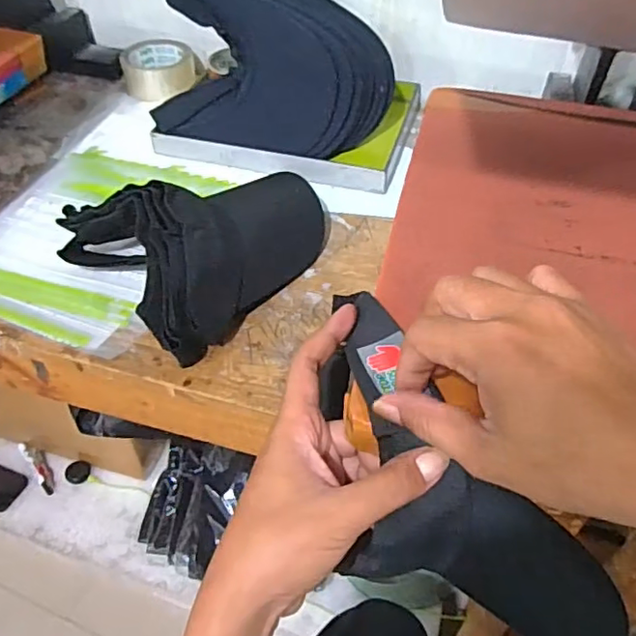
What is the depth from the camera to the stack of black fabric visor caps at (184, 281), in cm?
59.4
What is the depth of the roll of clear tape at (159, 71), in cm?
87.2
